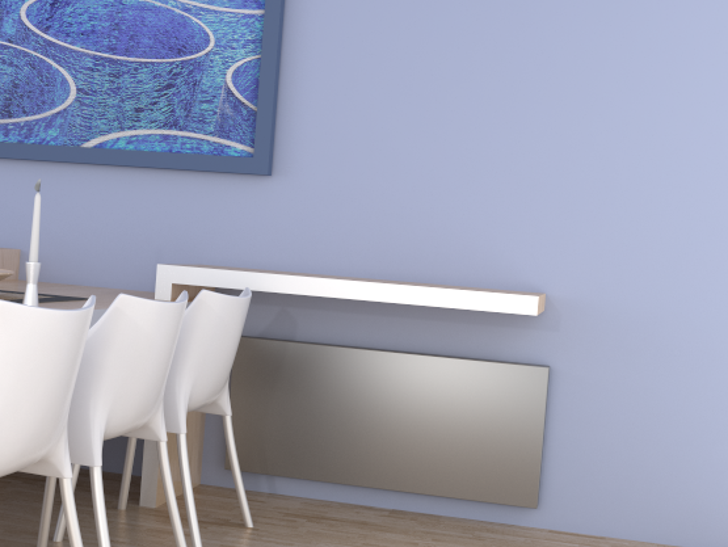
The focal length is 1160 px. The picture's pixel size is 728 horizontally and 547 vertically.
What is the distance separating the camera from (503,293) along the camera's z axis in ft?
12.4

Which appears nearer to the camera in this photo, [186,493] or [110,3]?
[186,493]

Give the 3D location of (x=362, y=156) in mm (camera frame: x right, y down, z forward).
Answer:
(-6, -430, 4303)

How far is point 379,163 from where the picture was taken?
4.29m

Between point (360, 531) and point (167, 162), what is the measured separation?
1560 millimetres

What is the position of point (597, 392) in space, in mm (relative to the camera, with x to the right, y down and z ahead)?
(824, 422, 4136)

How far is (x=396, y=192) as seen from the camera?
4277mm

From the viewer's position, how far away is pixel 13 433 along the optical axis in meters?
2.34

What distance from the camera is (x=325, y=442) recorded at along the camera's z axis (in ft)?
14.0

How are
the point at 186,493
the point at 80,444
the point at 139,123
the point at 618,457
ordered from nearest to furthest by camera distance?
the point at 80,444 < the point at 186,493 < the point at 618,457 < the point at 139,123

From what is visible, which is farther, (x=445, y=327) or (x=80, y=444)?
(x=445, y=327)

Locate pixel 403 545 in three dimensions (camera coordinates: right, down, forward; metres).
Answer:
(0.13, 0.88, 3.77)

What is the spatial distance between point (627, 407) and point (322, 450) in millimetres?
1104

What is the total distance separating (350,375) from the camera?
13.9 feet

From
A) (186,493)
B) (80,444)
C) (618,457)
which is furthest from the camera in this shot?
(618,457)

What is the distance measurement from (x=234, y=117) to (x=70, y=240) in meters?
0.84

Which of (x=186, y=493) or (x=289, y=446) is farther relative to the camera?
(x=289, y=446)

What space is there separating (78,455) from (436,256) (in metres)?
1.79

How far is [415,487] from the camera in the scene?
4188 millimetres

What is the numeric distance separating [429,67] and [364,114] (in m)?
0.29

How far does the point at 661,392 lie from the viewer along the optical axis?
4.09 meters

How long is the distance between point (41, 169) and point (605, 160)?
2168 millimetres

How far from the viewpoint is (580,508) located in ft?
13.6
